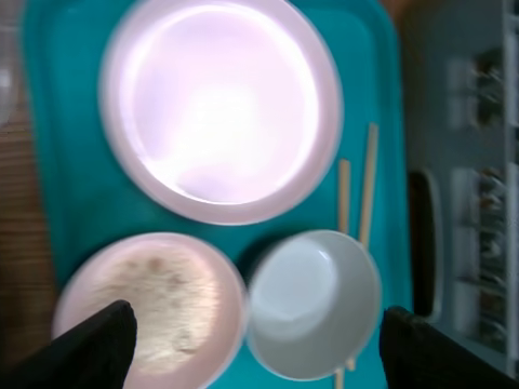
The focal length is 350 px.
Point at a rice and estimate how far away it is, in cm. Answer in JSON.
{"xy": [161, 279], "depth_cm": 26.5}
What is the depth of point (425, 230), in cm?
35.6
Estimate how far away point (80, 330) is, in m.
0.073
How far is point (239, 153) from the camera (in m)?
0.287
